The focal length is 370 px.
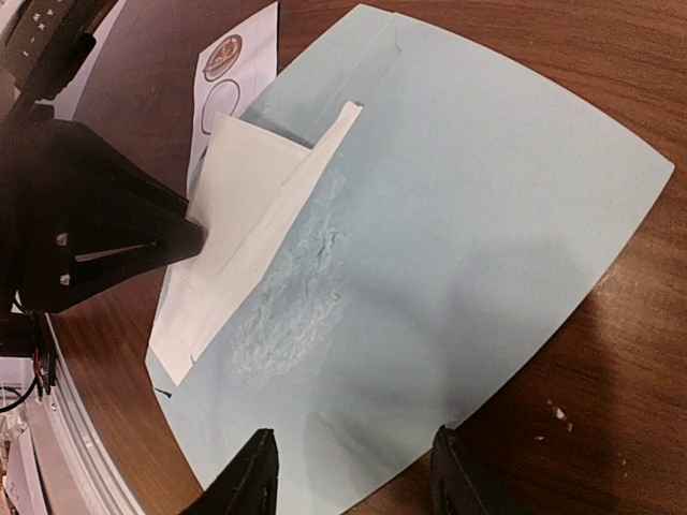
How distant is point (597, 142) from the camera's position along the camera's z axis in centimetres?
8.0

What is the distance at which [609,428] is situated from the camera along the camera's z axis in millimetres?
70

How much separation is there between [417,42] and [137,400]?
24.6 cm

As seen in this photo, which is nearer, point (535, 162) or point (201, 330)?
point (535, 162)

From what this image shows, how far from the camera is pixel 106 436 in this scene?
22.4 centimetres

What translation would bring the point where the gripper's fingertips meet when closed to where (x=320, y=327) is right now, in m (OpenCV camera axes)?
(-0.011, -0.030, 0.029)

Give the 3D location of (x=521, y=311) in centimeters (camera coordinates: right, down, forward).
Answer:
(4.5, 1.5, 8.7)

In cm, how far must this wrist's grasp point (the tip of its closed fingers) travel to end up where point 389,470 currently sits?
1.9

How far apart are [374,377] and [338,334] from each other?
0.73 inches

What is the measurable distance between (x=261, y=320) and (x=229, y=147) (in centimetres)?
7.7

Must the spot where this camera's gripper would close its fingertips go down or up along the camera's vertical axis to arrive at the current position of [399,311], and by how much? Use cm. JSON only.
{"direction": "up", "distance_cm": 3.8}

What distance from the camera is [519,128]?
93 mm

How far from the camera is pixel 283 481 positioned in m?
0.12

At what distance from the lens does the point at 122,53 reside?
329 millimetres

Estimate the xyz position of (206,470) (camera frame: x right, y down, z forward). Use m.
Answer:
(-0.070, 0.106, 0.148)

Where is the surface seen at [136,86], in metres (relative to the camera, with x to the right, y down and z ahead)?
(-0.191, -0.152, 0.265)

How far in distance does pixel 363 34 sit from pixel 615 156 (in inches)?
4.15

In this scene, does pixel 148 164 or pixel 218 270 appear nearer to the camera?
pixel 218 270

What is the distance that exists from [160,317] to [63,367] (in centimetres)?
26.1

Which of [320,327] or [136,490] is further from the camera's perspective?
[136,490]

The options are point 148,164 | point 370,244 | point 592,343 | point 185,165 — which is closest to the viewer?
point 592,343

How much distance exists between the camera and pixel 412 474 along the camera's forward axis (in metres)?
0.10

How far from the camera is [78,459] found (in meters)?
0.26

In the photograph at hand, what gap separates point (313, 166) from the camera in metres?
0.13

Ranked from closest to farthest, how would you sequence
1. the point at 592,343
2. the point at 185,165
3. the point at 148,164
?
the point at 592,343
the point at 185,165
the point at 148,164

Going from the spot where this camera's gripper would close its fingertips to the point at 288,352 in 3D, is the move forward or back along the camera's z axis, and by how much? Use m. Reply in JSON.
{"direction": "forward", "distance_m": 0.035}

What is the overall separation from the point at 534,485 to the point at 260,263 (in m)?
0.12
